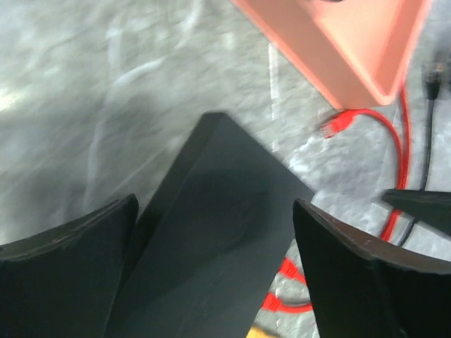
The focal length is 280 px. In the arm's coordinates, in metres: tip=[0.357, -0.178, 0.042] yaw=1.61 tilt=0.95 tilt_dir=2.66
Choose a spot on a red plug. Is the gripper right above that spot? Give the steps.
Red plug: pixel (340, 121)
Where the gripper would land: (210, 202)
Gap right in the image ≈ 0.130 m
Gap up in the image ≈ 0.052 m
Image right, in the arm's axes = (cos(yaw), sin(yaw)) = (cos(1.61), sin(1.61)) = (-0.039, 0.999)
Image up, in the arm's axes = (-sin(yaw), cos(yaw)) = (-0.999, -0.039)
Move = gap right × image right + gap up × image up = 0.130 × (-0.039, 0.999) + 0.052 × (-0.999, -0.039) = (-0.057, 0.128) m
New position = tip + move = (0.357, -0.178) + (-0.057, 0.128) = (0.300, -0.050) m
Length of the move = √((-0.057)² + 0.128²) = 0.140 m
Lined up (within 0.02 m)? 0.140 ≥ 0.02, so no
